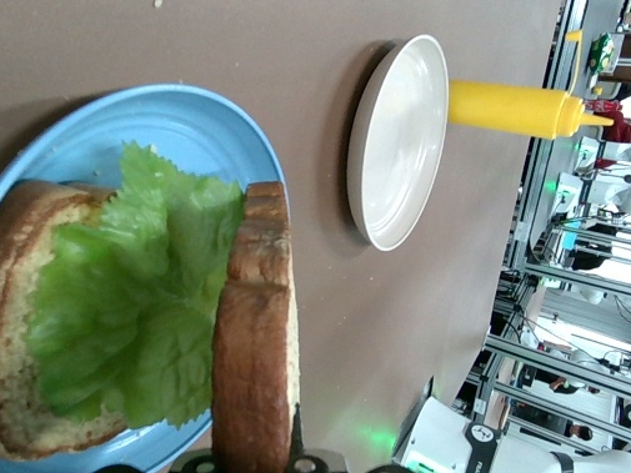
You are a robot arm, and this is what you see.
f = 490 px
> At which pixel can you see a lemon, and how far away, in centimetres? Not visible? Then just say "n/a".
n/a
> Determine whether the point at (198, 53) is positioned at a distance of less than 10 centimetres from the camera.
No.
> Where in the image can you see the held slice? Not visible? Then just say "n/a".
(256, 316)
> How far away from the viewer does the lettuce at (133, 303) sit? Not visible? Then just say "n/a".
19 centimetres.
